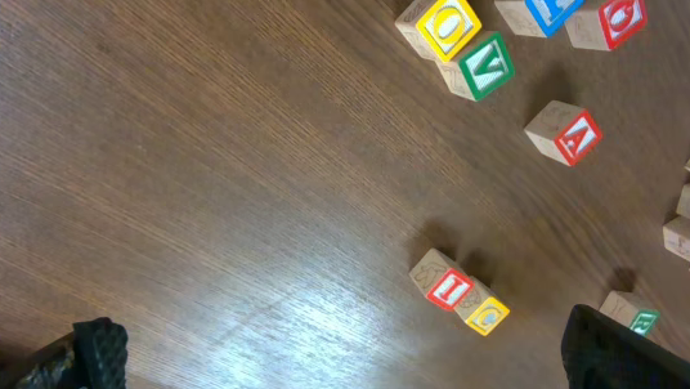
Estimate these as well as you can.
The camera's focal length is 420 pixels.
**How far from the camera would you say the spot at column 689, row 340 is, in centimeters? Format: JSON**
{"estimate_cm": 49}

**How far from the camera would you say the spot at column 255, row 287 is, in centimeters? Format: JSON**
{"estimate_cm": 30}

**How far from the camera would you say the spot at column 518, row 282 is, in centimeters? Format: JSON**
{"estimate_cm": 37}

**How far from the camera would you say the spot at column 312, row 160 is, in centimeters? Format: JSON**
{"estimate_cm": 28}

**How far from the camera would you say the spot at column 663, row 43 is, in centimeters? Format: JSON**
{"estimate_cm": 31}

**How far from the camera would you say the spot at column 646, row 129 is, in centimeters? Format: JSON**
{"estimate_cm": 34}

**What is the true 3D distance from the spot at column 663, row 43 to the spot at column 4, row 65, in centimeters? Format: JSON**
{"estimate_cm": 43}

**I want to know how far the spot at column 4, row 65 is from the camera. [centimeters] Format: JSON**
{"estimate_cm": 21}

